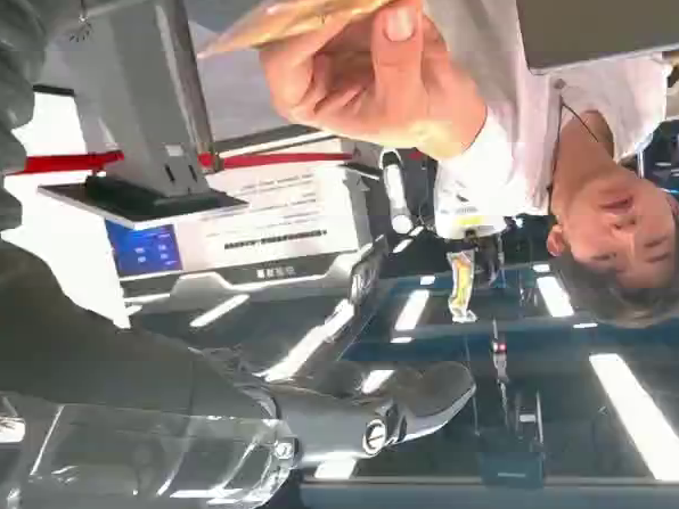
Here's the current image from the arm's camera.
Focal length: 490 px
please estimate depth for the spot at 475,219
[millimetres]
It's roughly 2010 mm from the lens.
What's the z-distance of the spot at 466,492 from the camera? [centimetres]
Somewhere near 225.4 cm.
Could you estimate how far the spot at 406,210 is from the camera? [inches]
That's 83.3 in.
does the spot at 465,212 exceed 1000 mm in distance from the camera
Yep.
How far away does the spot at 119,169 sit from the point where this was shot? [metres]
Looks like 1.292 m.
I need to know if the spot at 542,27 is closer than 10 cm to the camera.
Nope.
